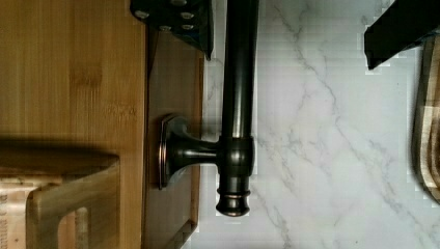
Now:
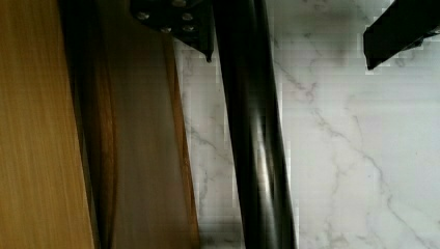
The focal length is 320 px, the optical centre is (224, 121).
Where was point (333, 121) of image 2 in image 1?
[308, 57]
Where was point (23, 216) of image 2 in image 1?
[110, 42]
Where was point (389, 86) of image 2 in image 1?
[353, 37]
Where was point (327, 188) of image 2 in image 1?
[295, 104]
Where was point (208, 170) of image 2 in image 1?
[215, 80]
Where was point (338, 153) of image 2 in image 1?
[307, 80]
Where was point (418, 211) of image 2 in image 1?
[356, 130]
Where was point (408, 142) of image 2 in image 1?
[358, 80]
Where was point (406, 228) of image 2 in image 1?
[345, 141]
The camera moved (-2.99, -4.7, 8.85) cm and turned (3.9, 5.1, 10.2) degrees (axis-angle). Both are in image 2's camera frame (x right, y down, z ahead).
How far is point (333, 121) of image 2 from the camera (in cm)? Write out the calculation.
Same point in image 1: (308, 57)
Lens distortion: small
With the camera's turn undone = (308, 57) rotated by (-3.9, -5.1, -10.2) degrees = (267, 69)
Shift in x = 267 - 333 = -66 px
Pixels from centre = 267 - 224 = 43 px
Depth = (focal length * move right - pixels from centre * move ahead) / shift = (320 * (-2.99) - 43 * 8.85) / (-66) = (-956.8 - 380.55) / (-66) = -1337.35 / (-66) = 20.3 cm
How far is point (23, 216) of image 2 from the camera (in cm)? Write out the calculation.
Same point in image 1: (110, 42)
Lens distortion: small
With the camera's turn undone = (110, 42) rotated by (-3.9, -5.1, -10.2) degrees = (68, 87)
Shift in y = 87 - 216 = -129 px
Pixels from centre = 87 - 121 = -34 px
Depth = (focal length * move down - pixels from centre * move ahead) / shift = (320 * (-4.7) - (-34) * 8.85) / (-129) = (-1504 - (-300.9)) / (-129) = -1203.1 / (-129) = 9.3 cm
